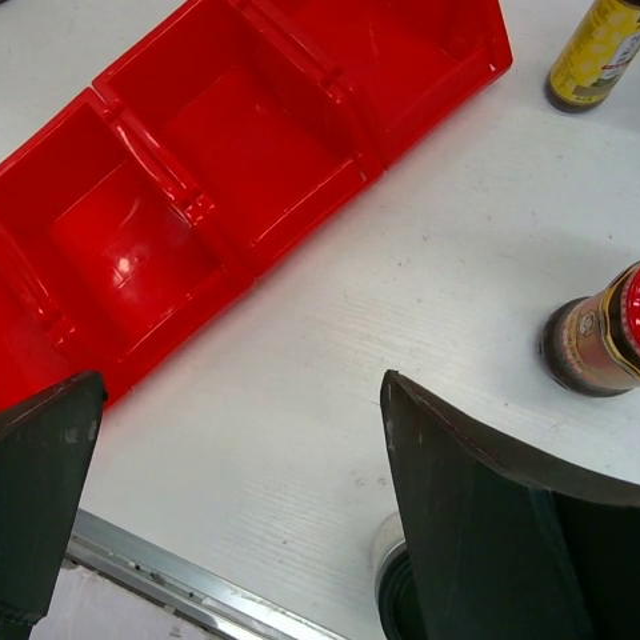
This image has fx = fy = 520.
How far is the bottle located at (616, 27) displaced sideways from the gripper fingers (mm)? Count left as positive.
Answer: -214
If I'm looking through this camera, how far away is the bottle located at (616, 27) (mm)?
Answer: 305
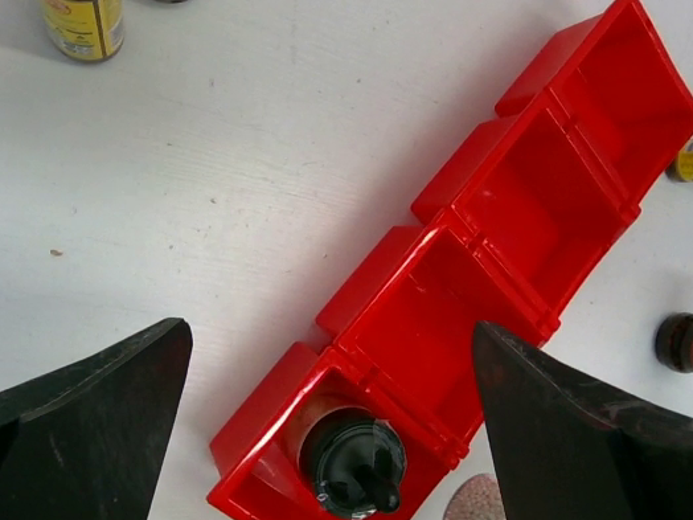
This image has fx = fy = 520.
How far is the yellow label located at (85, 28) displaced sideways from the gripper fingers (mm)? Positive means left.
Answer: 132
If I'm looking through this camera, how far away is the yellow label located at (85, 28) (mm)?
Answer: 268
